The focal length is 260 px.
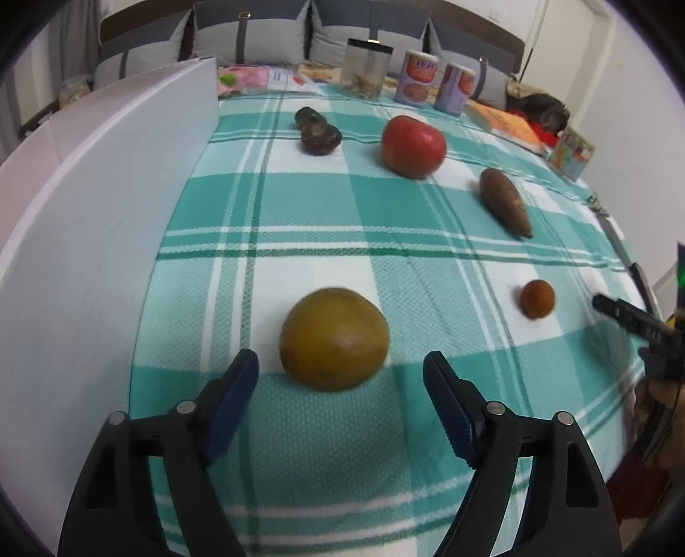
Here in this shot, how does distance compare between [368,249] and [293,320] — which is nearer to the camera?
[293,320]

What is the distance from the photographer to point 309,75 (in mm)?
750

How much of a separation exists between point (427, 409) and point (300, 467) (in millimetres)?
72

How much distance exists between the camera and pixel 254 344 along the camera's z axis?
13.4cm

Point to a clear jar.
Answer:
(365, 69)

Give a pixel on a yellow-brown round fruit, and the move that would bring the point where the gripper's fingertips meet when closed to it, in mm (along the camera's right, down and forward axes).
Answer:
(334,339), offset (-2, -13, -28)

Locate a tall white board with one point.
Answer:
(99, 223)

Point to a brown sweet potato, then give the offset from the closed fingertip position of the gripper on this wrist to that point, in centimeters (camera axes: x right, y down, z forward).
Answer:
(505, 202), offset (16.5, -11.5, 8.5)

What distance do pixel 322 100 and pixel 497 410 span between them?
46.3 cm

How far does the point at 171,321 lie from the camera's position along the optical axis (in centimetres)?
13.2

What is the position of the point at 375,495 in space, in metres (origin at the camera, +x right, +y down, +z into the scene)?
(0.018, 0.102, 0.096)

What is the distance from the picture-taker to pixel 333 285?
16.2 cm

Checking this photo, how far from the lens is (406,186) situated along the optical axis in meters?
0.235

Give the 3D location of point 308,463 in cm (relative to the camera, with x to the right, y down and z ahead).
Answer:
(-1.4, 8.5, 10.3)

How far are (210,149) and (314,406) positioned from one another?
27.2 cm

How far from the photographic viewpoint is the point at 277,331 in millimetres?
140

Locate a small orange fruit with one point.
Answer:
[537, 299]

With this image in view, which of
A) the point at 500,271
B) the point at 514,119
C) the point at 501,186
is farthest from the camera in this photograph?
the point at 514,119

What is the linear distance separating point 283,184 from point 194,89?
0.138 meters

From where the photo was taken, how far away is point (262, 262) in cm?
16.4

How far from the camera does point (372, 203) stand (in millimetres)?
212

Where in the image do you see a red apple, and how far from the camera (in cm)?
(413, 146), 21.2 cm

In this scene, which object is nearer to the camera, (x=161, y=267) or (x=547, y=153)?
(x=161, y=267)
